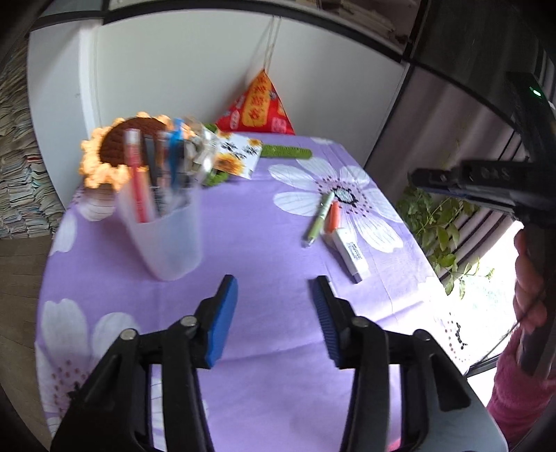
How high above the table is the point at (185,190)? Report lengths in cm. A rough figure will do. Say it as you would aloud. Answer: Eight centimetres.
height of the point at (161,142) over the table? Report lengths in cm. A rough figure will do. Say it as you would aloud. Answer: Twelve centimetres.
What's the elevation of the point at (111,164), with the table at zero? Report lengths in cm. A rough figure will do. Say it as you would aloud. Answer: Five centimetres.
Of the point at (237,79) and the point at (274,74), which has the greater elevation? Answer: The point at (274,74).
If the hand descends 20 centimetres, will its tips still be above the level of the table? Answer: No.
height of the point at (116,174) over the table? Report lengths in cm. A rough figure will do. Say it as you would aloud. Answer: Five centimetres.
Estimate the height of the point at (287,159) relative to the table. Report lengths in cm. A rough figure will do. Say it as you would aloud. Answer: Zero centimetres.
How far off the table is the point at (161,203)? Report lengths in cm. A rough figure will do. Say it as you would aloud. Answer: Seven centimetres.
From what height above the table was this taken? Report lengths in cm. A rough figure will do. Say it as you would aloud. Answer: Twenty-one centimetres.
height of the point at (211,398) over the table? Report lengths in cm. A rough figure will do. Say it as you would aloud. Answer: Zero centimetres.
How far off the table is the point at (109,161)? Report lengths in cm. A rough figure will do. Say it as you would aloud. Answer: Five centimetres.
